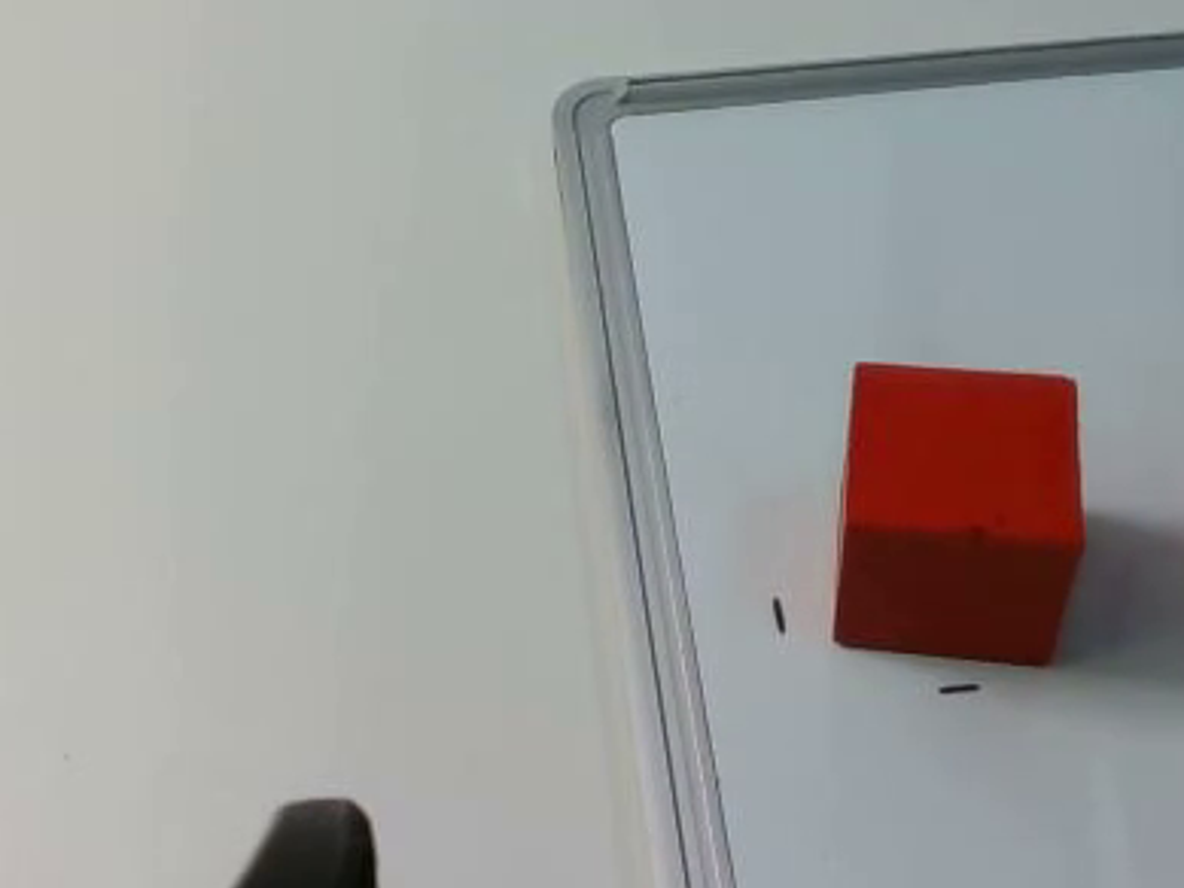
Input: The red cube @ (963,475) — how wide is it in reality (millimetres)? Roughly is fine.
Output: 50
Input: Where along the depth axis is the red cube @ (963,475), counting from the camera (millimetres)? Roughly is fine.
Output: 416
